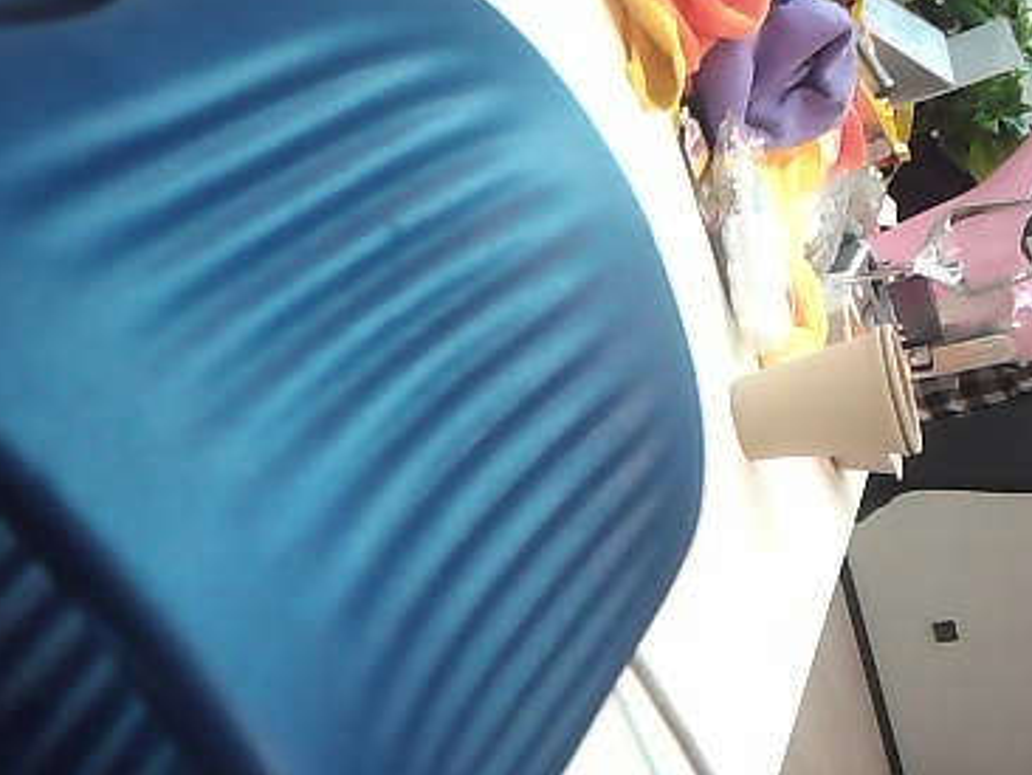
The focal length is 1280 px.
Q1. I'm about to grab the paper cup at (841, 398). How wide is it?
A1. 2.4 inches

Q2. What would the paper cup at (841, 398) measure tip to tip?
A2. 4.0 inches

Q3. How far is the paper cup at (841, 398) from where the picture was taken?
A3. 29.5 inches

